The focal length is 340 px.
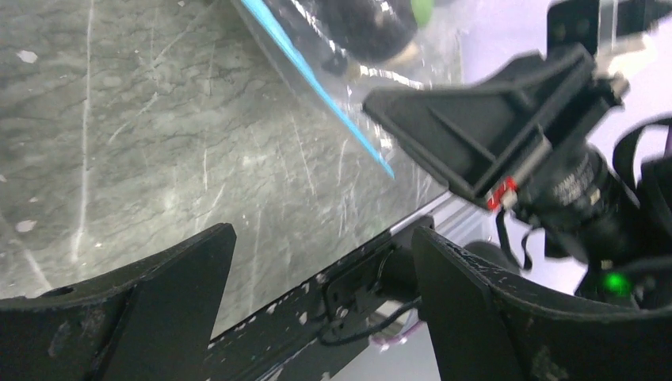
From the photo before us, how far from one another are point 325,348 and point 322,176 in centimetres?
18.2

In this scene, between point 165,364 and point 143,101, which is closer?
point 165,364

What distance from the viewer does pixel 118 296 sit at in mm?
74

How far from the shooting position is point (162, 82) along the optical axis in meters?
0.23

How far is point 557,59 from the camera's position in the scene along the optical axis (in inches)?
7.36

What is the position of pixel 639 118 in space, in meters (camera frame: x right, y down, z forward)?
(0.380, -0.092, 0.422)

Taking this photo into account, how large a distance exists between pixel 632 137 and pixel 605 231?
6.4 cm

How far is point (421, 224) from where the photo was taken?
0.46m

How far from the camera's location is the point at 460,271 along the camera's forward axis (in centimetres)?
9.4

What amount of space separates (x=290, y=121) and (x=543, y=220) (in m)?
0.21

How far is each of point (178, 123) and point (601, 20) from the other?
0.28 meters

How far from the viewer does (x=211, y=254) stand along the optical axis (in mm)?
129

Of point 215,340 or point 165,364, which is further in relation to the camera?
point 215,340

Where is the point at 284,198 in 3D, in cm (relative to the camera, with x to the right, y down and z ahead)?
(-4.7, 0.5, 31.4)

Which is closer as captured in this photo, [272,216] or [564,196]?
[564,196]

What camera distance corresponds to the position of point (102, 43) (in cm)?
21.1

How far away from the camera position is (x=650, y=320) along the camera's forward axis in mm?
41

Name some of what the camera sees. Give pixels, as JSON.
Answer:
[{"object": "zip strip", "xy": [317, 86]}]
